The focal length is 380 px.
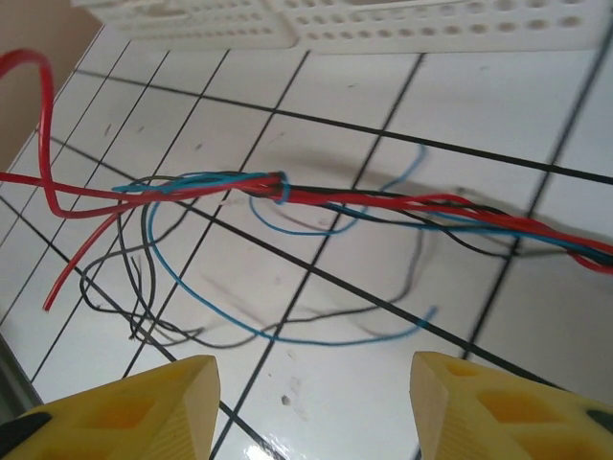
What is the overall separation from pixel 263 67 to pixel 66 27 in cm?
42.2

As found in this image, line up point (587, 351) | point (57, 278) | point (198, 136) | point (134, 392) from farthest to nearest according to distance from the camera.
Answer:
1. point (57, 278)
2. point (198, 136)
3. point (587, 351)
4. point (134, 392)

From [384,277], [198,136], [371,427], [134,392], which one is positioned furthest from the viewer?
[198,136]

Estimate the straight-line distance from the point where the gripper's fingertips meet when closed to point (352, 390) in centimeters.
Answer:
11.8

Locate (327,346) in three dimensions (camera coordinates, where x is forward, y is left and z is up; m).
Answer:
(0.214, -0.012, -0.064)

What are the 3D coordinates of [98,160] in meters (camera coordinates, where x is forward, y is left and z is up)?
(0.409, 0.227, 0.080)

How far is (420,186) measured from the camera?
22.2cm

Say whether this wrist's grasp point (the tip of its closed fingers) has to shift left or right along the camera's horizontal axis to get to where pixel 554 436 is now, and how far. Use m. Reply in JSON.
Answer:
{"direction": "right", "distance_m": 0.036}

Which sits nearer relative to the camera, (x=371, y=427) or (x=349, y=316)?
(x=371, y=427)

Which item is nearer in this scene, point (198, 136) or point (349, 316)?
point (349, 316)

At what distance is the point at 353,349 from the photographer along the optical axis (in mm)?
206

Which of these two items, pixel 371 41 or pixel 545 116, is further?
pixel 371 41

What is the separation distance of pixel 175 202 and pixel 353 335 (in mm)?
197

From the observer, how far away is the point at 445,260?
0.657 feet

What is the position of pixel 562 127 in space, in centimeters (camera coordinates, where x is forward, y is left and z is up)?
(19.5, -13.4, 5.5)

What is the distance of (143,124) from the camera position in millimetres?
392

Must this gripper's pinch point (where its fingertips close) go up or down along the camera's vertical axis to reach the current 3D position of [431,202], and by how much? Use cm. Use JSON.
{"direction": "up", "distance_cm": 5.2}

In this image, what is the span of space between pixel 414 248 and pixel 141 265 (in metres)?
0.224

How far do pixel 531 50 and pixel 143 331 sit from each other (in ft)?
1.047

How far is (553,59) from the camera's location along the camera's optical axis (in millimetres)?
211

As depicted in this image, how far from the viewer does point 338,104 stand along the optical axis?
0.274 m

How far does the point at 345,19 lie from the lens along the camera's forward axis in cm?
24.6

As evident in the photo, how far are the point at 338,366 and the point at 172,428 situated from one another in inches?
5.99

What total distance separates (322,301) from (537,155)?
0.141m

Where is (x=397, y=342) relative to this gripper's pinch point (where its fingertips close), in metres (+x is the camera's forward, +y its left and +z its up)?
(0.104, -0.045, -0.022)

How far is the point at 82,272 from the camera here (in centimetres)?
34.9

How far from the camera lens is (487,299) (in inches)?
7.25
